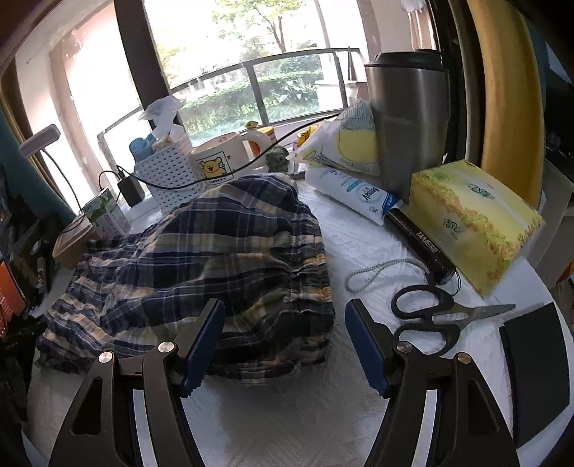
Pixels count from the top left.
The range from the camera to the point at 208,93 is 1456 mm.
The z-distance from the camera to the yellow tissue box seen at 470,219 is 118 mm.
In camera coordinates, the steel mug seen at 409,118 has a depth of 154 mm.
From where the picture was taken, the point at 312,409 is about 108 mm away.
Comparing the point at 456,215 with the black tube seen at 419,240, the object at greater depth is the black tube seen at 419,240.
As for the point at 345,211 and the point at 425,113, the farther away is the point at 345,211.
